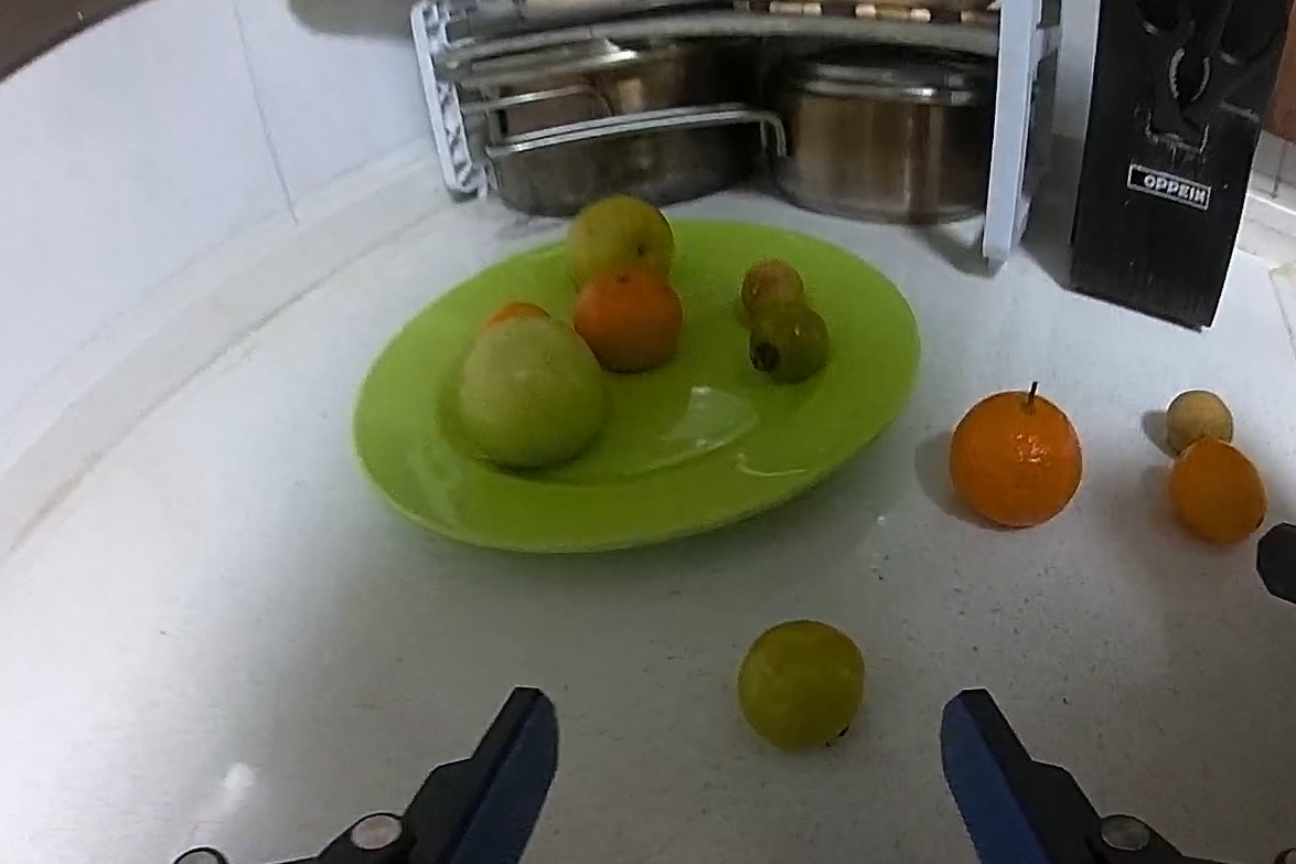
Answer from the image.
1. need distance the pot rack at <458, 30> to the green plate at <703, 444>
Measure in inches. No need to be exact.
Around 16 inches, point to point.
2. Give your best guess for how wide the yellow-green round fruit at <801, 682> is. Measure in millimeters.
roughly 28 millimeters
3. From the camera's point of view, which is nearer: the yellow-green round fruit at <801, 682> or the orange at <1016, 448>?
The yellow-green round fruit is closer to the camera.
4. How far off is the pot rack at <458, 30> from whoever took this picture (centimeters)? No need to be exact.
36 centimeters.
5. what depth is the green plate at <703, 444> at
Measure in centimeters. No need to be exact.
I'd say 23 centimeters.
